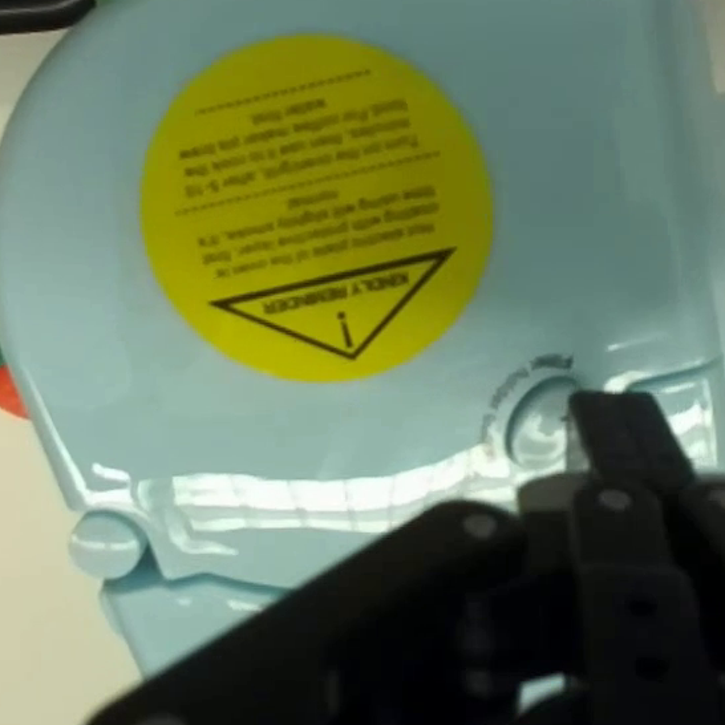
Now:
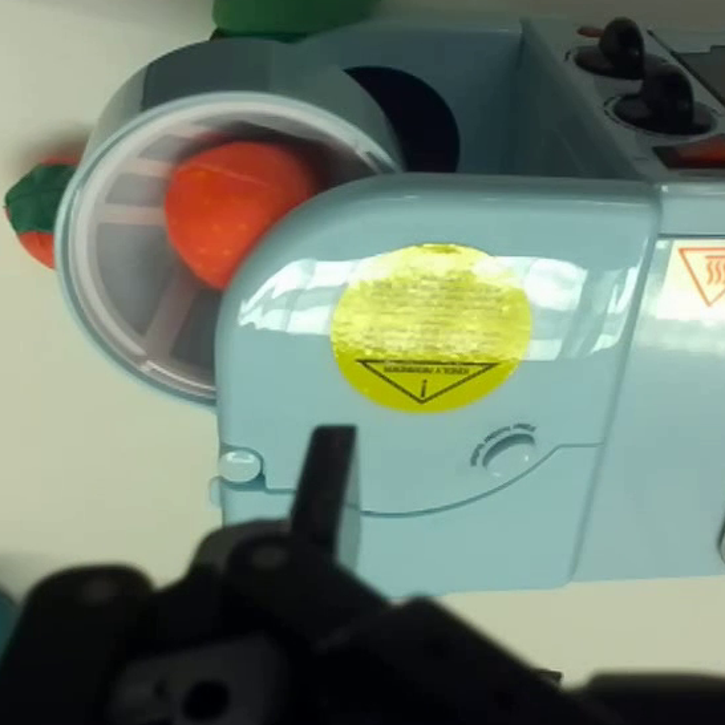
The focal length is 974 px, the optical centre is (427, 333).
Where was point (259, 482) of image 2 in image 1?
[148, 571]
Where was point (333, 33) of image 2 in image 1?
hidden
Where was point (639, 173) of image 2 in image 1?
out of view
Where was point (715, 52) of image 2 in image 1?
out of view
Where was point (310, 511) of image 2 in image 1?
on the gripper
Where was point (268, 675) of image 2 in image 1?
on the gripper
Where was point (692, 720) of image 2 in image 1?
on the gripper
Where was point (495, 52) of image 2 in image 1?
out of view
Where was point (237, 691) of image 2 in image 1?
on the gripper
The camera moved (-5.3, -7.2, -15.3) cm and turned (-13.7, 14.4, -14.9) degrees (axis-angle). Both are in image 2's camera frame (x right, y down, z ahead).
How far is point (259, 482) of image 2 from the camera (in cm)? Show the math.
Match in image 1: (148, 571)
Lens distortion: small
Corrected for the turn = (148, 571) rotated by (13.7, -14.4, 14.9) degrees = (-161, 228)
Disparity in x = -161 - 259 = -420 px
Pixels from centre = -161 - 427 = -588 px
Depth = (focal length * move right - pixels from centre * move ahead) / disparity = (974 * (-5.3) - (-588) * (-15.3)) / (-420) = (-5162.2 - 8996.4) / (-420) = -14158.6 / (-420) = 33.7 cm
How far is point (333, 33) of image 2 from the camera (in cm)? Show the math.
Match in image 1: hidden, so can't triangulate
Depth by eye ~ 42.1 cm
